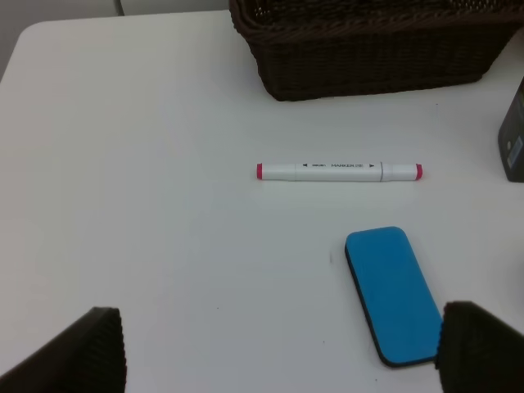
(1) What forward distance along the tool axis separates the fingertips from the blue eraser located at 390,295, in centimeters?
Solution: ~21.0 cm
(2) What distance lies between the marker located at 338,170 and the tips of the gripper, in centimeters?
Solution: ~33.6 cm
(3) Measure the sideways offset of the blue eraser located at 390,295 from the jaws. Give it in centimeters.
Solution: 9.0 cm to the right
